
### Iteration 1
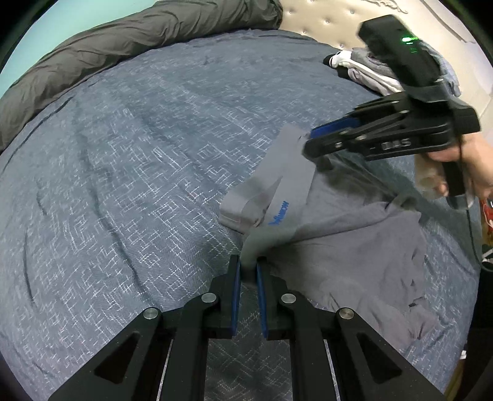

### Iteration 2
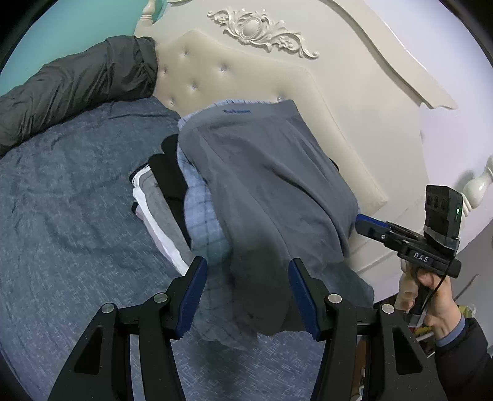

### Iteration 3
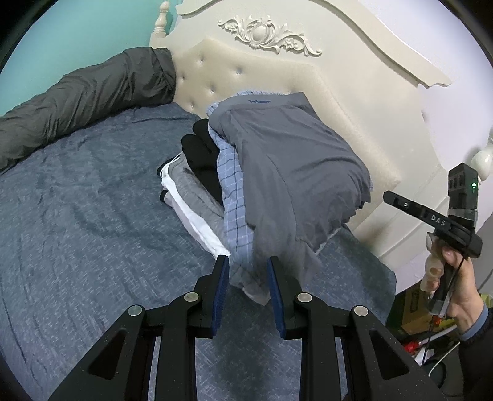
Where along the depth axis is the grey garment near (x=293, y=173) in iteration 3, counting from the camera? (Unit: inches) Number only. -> 7.2
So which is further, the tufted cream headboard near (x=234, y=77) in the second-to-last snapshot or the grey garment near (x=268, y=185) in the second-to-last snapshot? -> tufted cream headboard
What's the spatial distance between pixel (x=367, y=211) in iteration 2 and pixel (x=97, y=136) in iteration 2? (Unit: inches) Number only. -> 31.3
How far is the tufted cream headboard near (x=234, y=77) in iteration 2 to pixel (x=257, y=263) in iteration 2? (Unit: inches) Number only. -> 19.3
